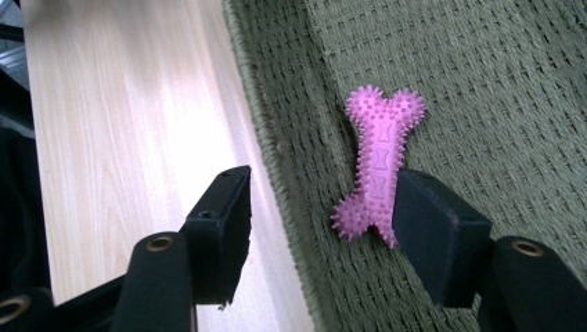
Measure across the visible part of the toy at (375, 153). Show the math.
Physical span: about 10.1 cm
Edge pixels: (359, 235), (387, 99)
Apparent span = sqrt((387 - 359)^2 + (235 - 99)^2) = 139 px
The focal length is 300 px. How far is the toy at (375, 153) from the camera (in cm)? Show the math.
Distance from the camera = focal length * physical span / apparent span = 300 * 10.1 / 139 = 21.8 cm
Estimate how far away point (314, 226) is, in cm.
23.9
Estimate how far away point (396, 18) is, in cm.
26.8
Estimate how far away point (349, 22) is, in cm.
27.4
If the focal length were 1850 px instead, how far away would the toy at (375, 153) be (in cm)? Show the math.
Distance from the camera = focal length * physical span / apparent span = 1850 * 10.1 / 139 = 134.4 cm
